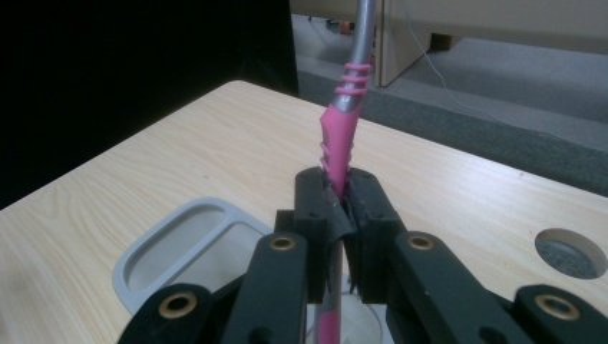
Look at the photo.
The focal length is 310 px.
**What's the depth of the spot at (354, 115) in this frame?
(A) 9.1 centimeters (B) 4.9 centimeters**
A

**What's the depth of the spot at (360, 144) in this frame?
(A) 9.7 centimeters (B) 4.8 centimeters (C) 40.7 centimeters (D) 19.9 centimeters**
C

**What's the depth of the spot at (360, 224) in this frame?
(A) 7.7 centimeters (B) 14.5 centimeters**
A

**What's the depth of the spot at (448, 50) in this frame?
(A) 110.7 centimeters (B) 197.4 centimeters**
B

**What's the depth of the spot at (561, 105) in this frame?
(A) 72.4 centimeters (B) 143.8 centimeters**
B

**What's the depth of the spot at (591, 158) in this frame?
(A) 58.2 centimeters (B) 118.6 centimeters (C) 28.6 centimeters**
B

